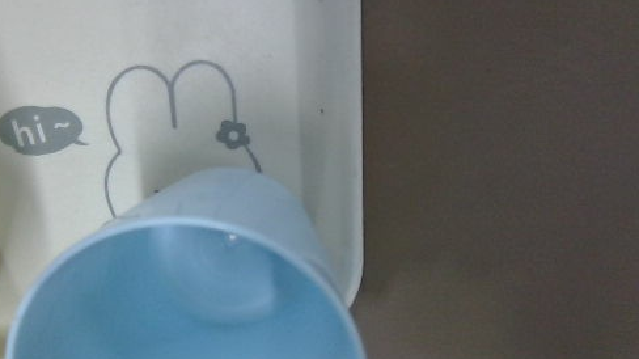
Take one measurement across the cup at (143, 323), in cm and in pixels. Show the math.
Actual size ≈ 7.5 cm
Endpoints: (17, 312), (361, 344)
Size in pixels = √((361 - 17)² + (344 - 312)²) = 345 px
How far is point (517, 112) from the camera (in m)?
0.194
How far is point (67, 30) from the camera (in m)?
0.190
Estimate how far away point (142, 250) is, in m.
0.193
